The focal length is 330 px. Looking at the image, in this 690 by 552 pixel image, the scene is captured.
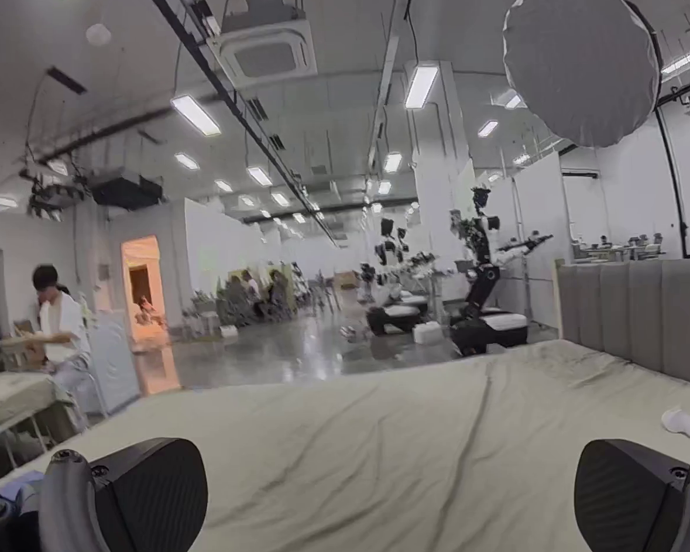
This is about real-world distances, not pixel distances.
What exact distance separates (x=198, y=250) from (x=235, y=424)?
7410mm

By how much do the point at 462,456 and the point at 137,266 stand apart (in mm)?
8824

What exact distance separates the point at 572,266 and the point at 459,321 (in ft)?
5.824

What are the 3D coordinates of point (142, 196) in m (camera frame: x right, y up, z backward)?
(-4.685, 1.811, -6.718)

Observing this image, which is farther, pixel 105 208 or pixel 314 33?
pixel 105 208

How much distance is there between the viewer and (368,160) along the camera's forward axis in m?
8.715

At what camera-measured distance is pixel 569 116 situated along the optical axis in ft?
3.993

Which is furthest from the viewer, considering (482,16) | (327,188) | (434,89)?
(327,188)

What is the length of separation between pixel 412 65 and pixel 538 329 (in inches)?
235.30

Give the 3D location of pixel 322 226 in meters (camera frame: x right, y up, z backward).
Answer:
(-0.575, 1.260, -8.423)

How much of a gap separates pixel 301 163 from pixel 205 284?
4.249 meters

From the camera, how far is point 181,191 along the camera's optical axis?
8534mm

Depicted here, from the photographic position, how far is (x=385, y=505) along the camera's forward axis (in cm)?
50.2

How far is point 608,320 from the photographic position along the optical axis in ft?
3.121

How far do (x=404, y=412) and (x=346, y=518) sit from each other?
46.8 centimetres

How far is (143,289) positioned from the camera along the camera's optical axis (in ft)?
24.458

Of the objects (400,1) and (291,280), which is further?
(291,280)

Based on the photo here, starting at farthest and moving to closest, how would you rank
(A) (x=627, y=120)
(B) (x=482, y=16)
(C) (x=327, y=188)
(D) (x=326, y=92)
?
(C) (x=327, y=188) → (D) (x=326, y=92) → (B) (x=482, y=16) → (A) (x=627, y=120)

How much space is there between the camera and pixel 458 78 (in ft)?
22.104

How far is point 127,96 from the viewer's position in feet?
18.208

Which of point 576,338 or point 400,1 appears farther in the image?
point 400,1

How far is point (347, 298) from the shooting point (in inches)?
314.21

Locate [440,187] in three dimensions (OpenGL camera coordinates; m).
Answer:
(1.906, 1.828, -6.440)
